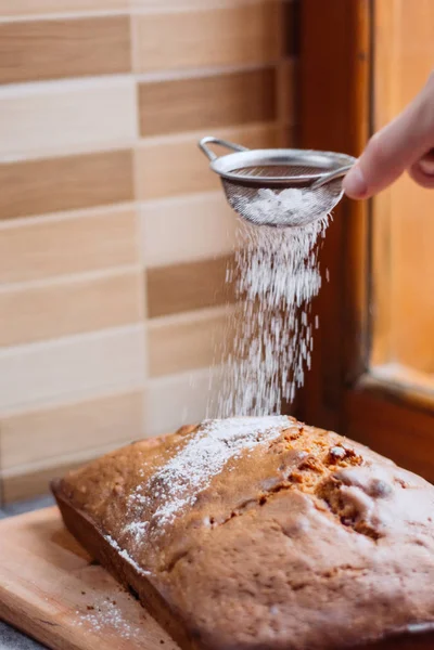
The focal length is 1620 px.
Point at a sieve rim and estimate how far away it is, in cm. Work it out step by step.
Location: (279, 159)
Edges: (211, 168), (354, 163)
Apparent span = sqrt((354 - 211)^2 + (168 - 163)^2) = 143 px
Real span ≈ 7.6 cm
Distance from the camera = focal length * real span / apparent span = 1620 * 7.6 / 143 = 86.1 cm
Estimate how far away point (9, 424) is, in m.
0.966
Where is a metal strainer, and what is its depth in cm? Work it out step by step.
Location: (279, 182)
Edges: (211, 168), (342, 191)
Apparent span = sqrt((342 - 211)^2 + (191 - 168)^2) = 133 px
Real span ≈ 6.9 cm
Distance from the camera = focal length * real span / apparent span = 1620 * 6.9 / 133 = 84.0 cm
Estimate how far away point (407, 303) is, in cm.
103.7
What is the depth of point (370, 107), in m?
0.994
